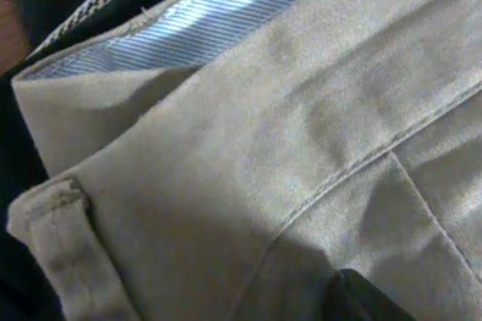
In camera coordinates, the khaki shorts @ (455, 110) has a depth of 10.7 cm.
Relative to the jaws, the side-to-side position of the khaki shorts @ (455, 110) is 5.4 cm right.
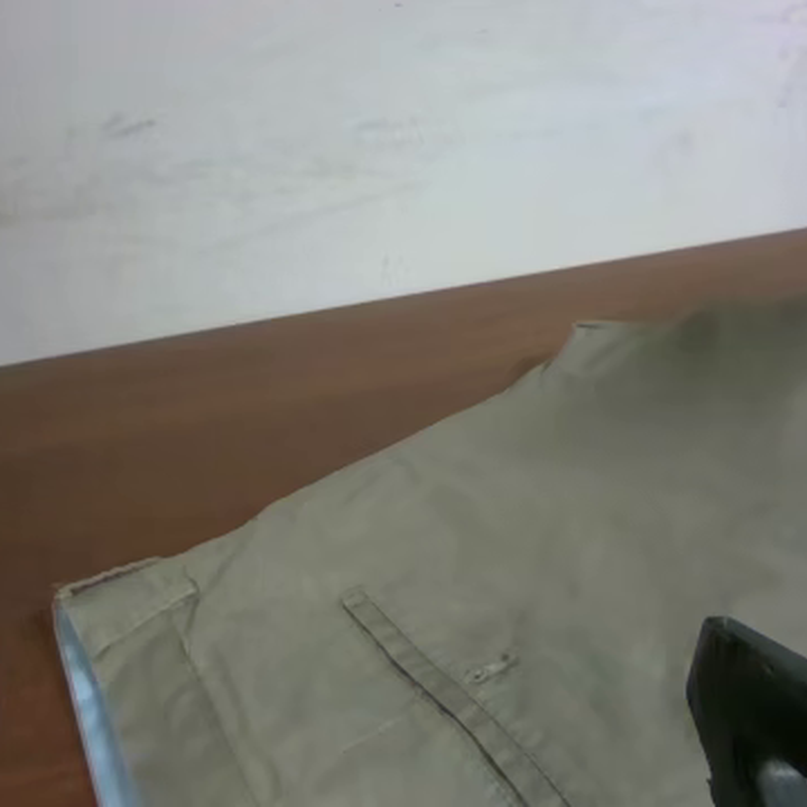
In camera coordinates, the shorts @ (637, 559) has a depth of 34.0 cm.
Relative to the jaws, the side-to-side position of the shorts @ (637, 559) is 13.7 cm right.
